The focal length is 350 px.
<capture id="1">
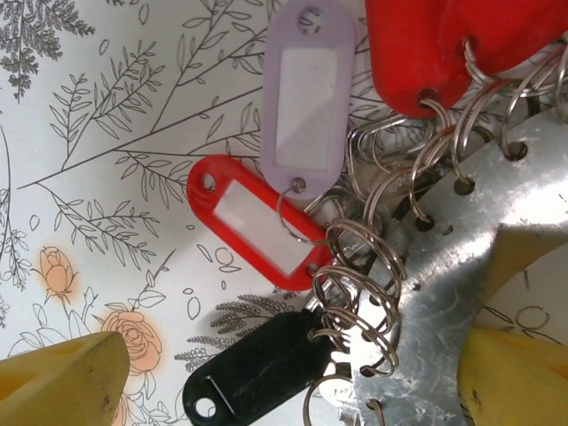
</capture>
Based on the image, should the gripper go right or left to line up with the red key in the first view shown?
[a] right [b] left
a
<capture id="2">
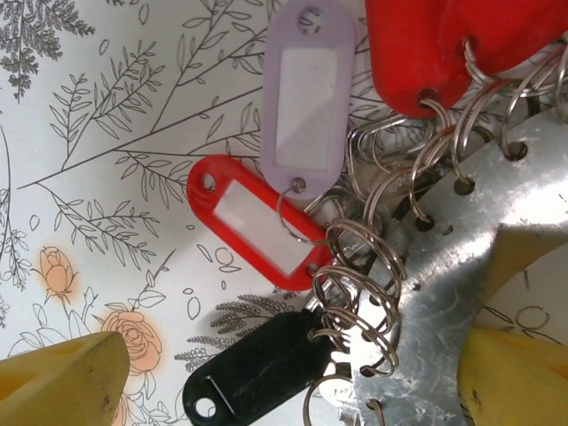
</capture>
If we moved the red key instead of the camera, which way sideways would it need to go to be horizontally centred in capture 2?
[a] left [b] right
a
